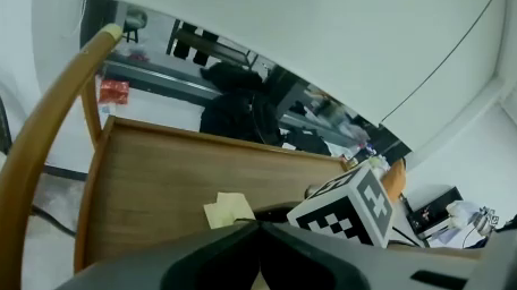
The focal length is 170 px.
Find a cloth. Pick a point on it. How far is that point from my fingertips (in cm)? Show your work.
Where the fingertips would meet: at (267, 220), depth ~ 11.0 cm
Cloth: at (226, 211), depth ~ 24.5 cm
Forward = object depth - fingertip depth = 24.5 - 11.0 = 13.5 cm
Right of the fingertips ~ -5.2 cm
Down from the fingertips ~ 5.1 cm
Straight-line distance = sqrt(forward**2 + right**2 + down**2) = sqrt(13.5**2 + (-5.2)**2 + 5.1**2) = 15.3 cm
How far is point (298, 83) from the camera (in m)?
0.775
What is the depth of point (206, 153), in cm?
30.2
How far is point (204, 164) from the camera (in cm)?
28.6
